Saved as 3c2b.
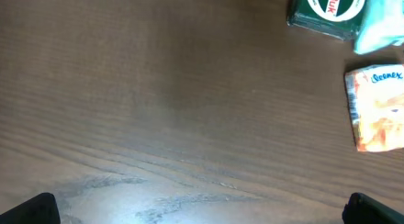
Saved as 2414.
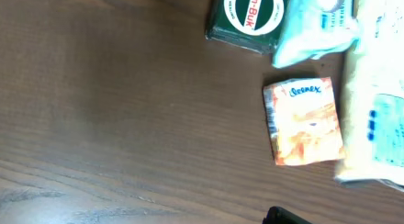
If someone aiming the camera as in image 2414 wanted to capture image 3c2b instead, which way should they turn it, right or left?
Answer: left
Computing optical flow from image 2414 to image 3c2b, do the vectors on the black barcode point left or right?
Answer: right
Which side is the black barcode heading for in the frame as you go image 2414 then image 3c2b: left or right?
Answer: right
